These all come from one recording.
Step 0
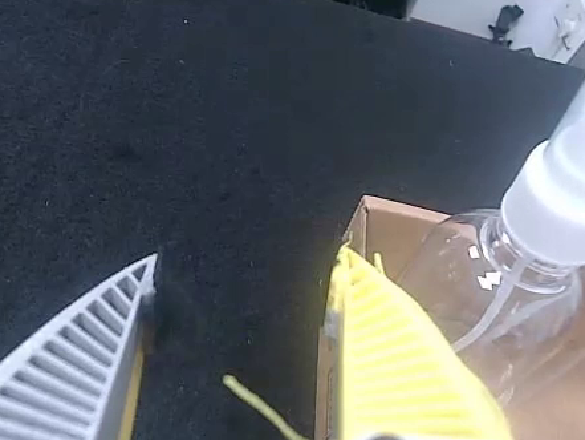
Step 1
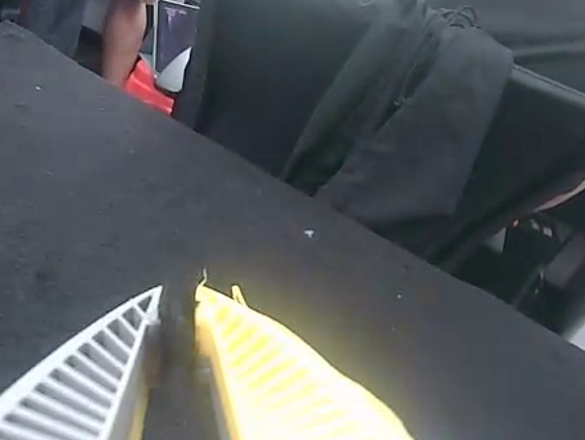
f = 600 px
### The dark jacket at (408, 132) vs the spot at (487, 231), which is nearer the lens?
the dark jacket at (408, 132)

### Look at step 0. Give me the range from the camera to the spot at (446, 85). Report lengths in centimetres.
37.3 centimeters

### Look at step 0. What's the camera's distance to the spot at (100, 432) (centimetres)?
8.6 centimeters

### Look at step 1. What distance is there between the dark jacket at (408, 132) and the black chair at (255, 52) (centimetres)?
18.7 centimeters

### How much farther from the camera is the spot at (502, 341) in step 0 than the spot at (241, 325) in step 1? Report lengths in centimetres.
5.8 centimeters

